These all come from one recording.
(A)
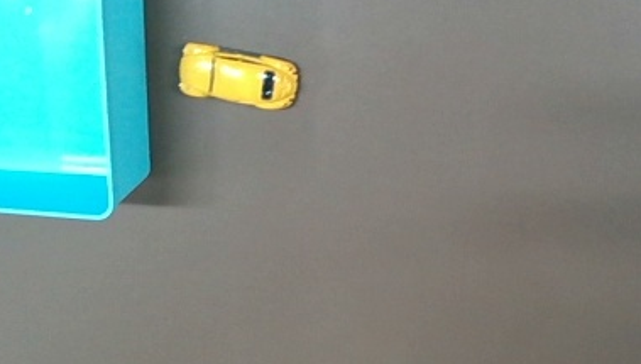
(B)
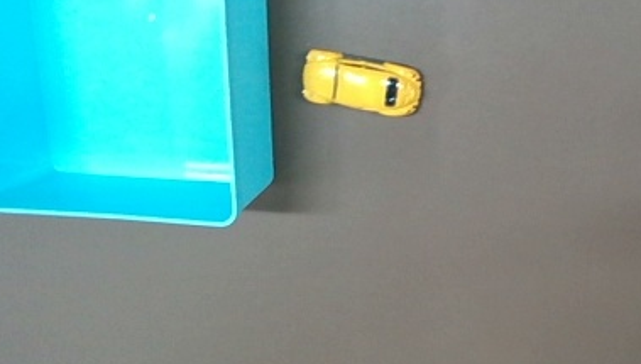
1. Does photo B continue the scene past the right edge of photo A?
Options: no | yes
no
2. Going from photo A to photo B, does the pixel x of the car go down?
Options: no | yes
no
